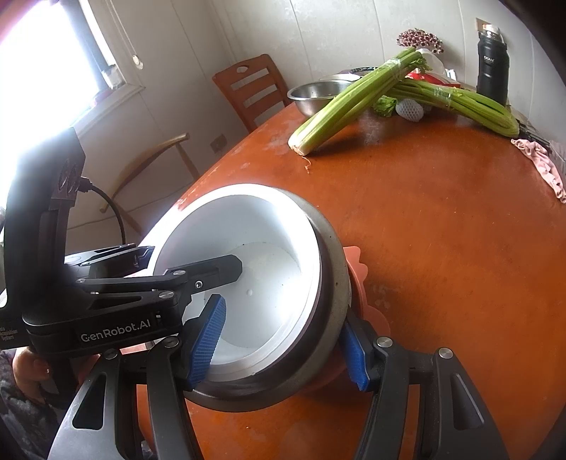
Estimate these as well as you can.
Operator: the depth at the pink scalloped plate at column 357, row 268 in cm? Leave out the unit.
Robot: 17.3
Operator: Ranking pixel column 370, row 144 and pixel column 235, row 423 by distance from the camera, which comes out farther?
Robot: pixel column 370, row 144
Operator: For pixel column 218, row 386 and pixel column 228, row 314, which is farther from the camera?
Robot: pixel column 228, row 314
Operator: For this image, determine the depth of pixel column 248, row 58. Give it in cm. Leave out the unit.
Robot: 93.7
Operator: Does the gap between the lens and pixel column 106, row 171 exceed 30 centimeters?
Robot: yes
Operator: How much distance separates the camera from pixel column 329, row 418 in cm? Leave out the unit.
Robot: 13.4
